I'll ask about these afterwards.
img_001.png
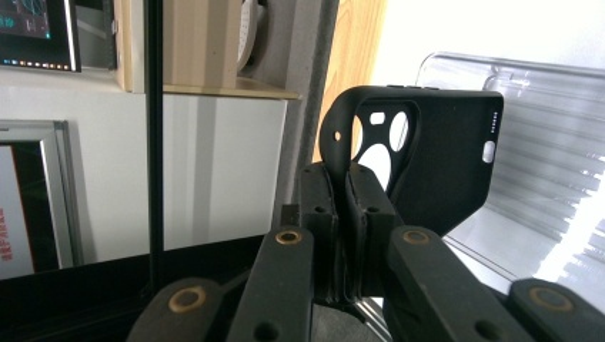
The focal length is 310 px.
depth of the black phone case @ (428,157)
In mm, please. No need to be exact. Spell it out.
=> One hundred forty-four millimetres
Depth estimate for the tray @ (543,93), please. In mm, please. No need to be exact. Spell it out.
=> One hundred ninety-four millimetres
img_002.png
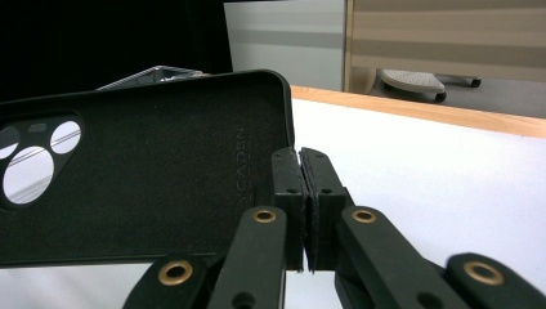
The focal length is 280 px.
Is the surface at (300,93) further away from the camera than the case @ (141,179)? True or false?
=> True
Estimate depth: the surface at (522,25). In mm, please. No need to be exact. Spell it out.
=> One thousand millimetres
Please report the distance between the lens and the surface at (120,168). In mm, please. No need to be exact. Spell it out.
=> One hundred eighty-four millimetres
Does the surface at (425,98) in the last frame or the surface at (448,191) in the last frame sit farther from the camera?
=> The surface at (425,98) in the last frame
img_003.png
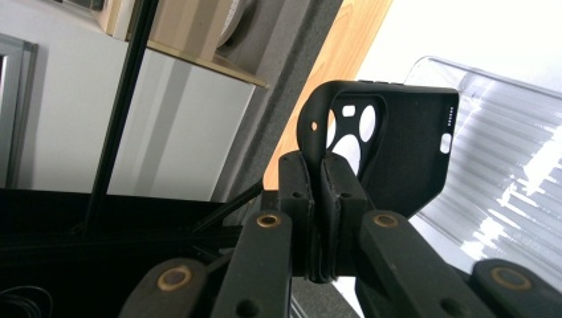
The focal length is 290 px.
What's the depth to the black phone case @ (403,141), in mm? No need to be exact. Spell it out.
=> One hundred fifty-six millimetres
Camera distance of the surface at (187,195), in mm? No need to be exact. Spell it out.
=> One thousand five hundred thirty-seven millimetres
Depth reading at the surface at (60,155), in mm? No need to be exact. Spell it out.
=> One thousand one hundred one millimetres
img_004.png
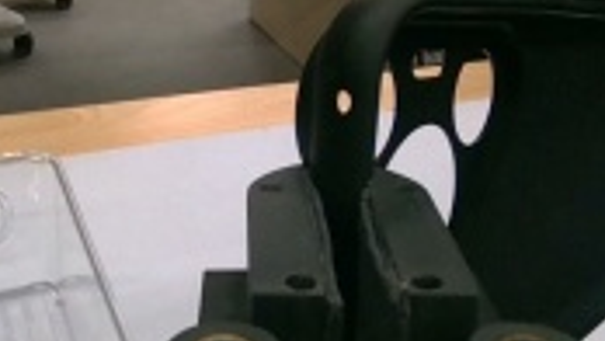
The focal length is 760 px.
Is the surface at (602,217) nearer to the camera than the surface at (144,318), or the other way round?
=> The surface at (602,217)
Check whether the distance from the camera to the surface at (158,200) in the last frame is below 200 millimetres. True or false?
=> False
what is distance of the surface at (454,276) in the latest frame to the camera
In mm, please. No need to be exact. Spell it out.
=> Eighty-two millimetres
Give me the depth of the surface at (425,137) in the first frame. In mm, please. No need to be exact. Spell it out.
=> One hundred thirty-six millimetres
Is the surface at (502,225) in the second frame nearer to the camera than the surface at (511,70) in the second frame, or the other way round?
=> The surface at (502,225) in the second frame
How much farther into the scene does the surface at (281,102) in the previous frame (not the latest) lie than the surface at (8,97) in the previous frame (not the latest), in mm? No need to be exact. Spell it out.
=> Four hundred seventy millimetres
